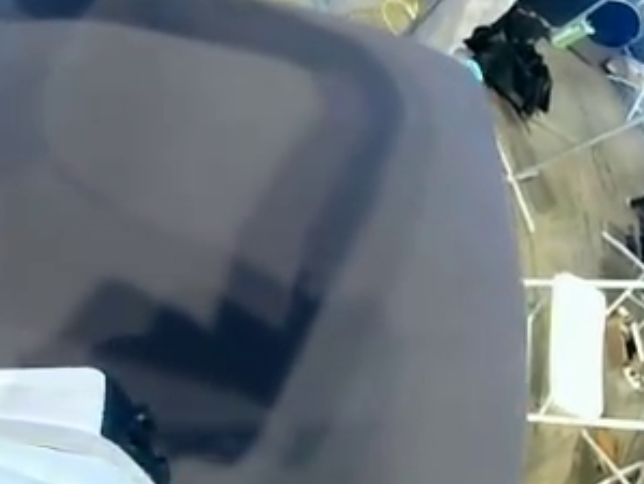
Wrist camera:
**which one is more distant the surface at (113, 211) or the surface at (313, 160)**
The farther one is the surface at (313, 160).

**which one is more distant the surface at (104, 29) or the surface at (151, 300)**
The farther one is the surface at (104, 29).

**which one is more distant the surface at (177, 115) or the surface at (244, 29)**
The farther one is the surface at (244, 29).

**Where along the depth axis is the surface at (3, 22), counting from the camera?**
The surface at (3, 22) sits about 0.378 m away.

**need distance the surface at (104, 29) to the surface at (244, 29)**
Roughly 0.159 m.

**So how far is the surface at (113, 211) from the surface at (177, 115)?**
roughly 0.122 m

